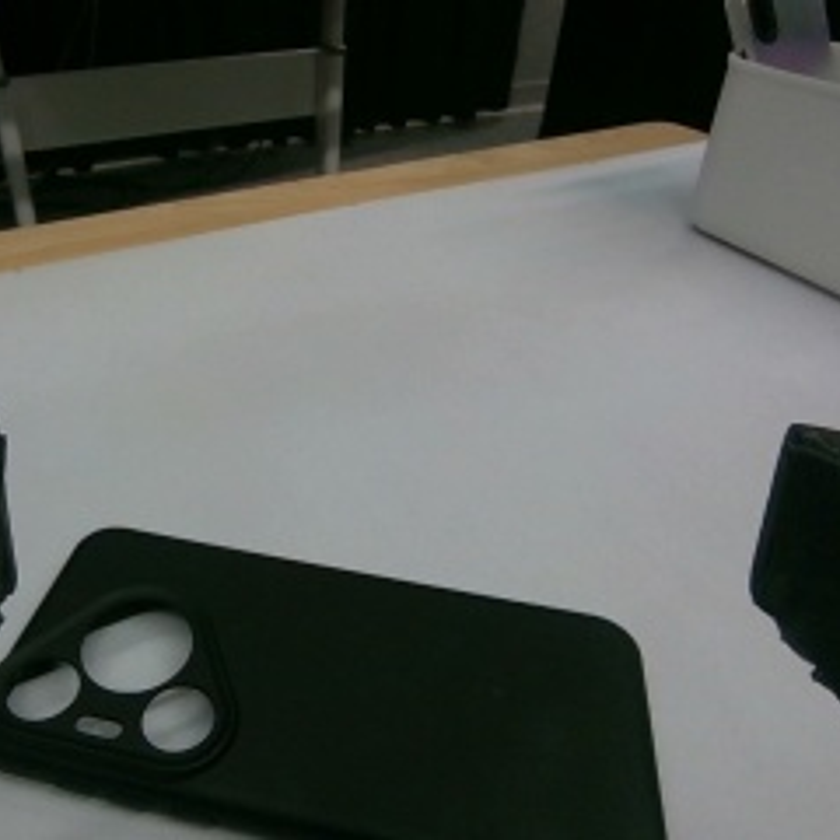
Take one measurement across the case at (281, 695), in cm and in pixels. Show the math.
Real size ≈ 16.2 cm
Edges: (15, 646), (651, 764)
Apparent size = √((651 - 15)² + (764 - 646)²) = 647 px
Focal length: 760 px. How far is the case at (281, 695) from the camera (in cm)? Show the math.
Distance from the camera = focal length × real size / apparent size = 760 × 16.2 / 647 = 19.0 cm
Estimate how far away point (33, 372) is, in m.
0.316
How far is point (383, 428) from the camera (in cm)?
29.5
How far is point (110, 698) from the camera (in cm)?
18.9
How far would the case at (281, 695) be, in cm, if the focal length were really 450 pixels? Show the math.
Distance from the camera = focal length × real size / apparent size = 450 × 16.2 / 647 = 11.3 cm
